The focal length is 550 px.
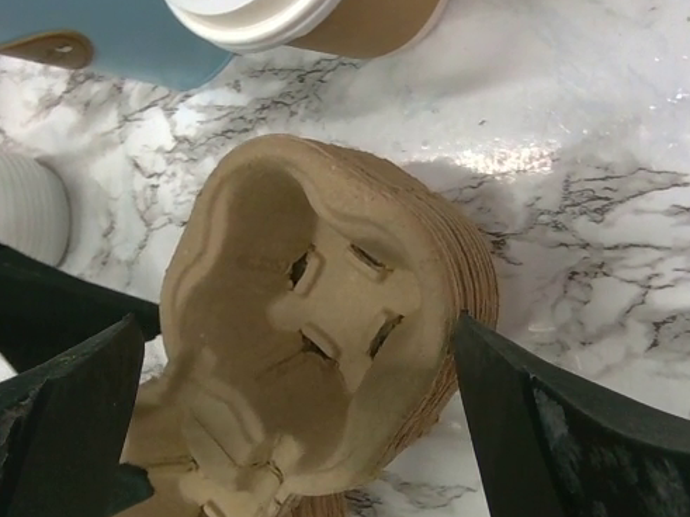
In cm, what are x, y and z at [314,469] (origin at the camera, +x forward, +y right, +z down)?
(17.9, -1.0, 6.9)

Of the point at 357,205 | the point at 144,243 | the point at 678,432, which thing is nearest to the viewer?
the point at 678,432

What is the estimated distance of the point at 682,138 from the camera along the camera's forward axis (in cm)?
19.1

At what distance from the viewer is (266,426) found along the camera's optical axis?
19.0 centimetres

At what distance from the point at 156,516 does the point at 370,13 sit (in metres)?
0.231

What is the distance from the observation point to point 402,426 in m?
0.162

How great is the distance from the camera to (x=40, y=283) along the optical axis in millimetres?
222

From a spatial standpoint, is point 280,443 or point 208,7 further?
point 280,443

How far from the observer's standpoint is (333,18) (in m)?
0.178

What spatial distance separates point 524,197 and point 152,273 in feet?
0.739

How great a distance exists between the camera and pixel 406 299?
201mm

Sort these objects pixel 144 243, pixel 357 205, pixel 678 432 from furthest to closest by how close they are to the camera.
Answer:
1. pixel 144 243
2. pixel 357 205
3. pixel 678 432

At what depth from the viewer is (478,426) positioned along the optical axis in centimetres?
12.9

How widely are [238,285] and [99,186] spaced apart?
199 mm

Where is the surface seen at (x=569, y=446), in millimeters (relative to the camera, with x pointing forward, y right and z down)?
(83, 33, 28)

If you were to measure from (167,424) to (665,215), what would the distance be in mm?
201

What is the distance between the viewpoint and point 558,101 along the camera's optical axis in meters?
0.209

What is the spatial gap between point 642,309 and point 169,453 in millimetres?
196

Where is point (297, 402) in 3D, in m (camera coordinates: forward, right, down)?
(0.205, -0.018, 0.054)

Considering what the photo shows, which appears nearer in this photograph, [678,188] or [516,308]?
[678,188]

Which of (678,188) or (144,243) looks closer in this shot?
(678,188)

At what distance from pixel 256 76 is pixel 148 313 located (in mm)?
132

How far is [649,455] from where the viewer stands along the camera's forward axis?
0.206 feet
